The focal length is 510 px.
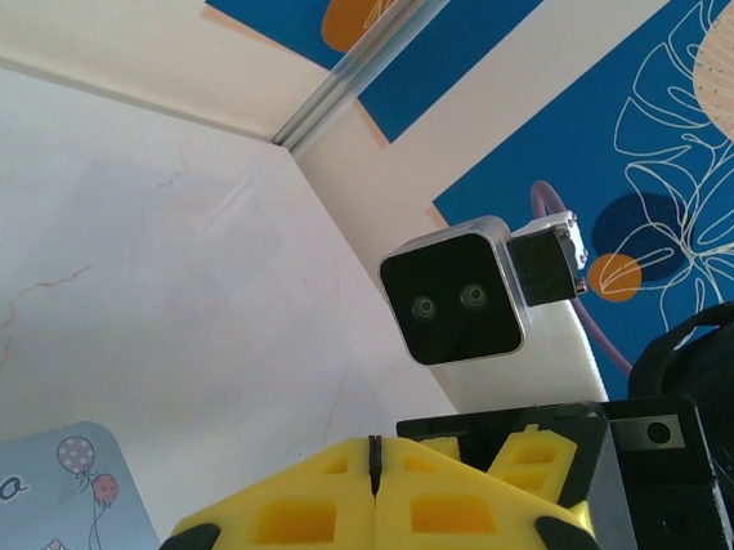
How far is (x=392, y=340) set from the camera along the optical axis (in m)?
0.669

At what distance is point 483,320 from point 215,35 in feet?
1.836

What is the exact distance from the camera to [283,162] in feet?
2.484

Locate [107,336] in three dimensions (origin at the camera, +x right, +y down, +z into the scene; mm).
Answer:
(-184, 44, 358)

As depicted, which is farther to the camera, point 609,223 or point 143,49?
point 609,223

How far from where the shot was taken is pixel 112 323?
0.368 metres

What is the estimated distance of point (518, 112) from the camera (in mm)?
677

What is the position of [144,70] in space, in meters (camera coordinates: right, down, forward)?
(-0.252, -0.232, 0.571)

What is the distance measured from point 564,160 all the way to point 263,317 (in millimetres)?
432

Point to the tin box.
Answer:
(34,509)

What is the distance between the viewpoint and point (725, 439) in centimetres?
18.1

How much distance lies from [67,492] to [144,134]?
1.393 ft

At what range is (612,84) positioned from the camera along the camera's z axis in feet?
2.035

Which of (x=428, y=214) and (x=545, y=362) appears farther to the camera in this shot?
(x=428, y=214)

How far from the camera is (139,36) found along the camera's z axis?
0.534 meters

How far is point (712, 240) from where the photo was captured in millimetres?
575

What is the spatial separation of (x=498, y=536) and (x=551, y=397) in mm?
115
